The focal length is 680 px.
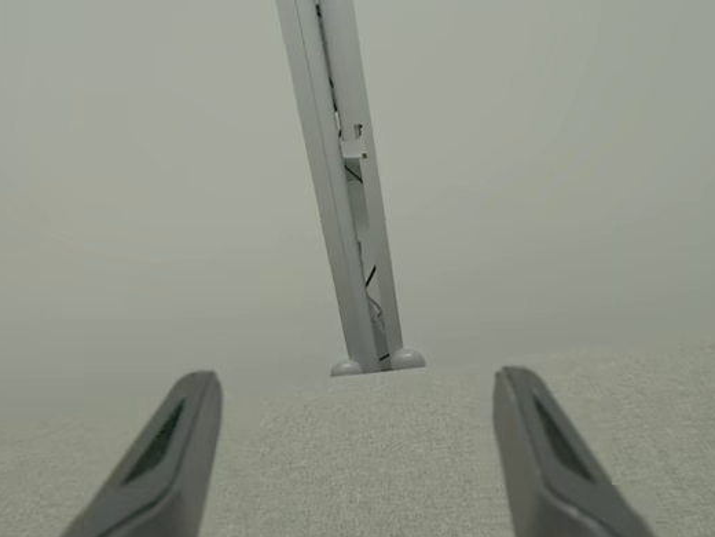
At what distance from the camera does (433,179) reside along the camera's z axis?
0.738 meters

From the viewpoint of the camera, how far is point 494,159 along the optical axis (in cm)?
72.7

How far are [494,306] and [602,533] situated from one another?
2.345 ft

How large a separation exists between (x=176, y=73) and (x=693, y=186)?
54.8cm

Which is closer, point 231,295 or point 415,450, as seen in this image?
point 415,450

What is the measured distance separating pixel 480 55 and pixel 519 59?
0.038 m

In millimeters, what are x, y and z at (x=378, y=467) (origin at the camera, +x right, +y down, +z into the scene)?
(11, 110, 366)

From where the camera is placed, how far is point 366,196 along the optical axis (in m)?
0.750

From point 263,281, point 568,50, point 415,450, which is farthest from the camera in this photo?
point 263,281

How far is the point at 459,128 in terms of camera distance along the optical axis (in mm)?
720

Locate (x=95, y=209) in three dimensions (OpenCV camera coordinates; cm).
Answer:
(-29.4, -6.4, 75.6)

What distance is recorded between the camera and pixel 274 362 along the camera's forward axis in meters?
0.802

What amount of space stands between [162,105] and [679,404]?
0.570 meters

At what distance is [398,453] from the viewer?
37.7 cm

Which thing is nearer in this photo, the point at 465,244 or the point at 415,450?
the point at 415,450

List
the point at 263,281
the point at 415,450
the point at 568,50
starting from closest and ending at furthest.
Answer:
the point at 415,450 → the point at 568,50 → the point at 263,281

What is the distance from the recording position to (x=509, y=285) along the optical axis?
0.767 m

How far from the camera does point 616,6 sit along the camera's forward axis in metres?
0.673

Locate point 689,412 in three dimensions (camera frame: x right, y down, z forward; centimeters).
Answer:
(18.8, 8.2, 37.9)

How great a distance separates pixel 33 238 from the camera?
0.769 meters

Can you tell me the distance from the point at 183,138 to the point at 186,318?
0.206 meters

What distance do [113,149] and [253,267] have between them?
195mm
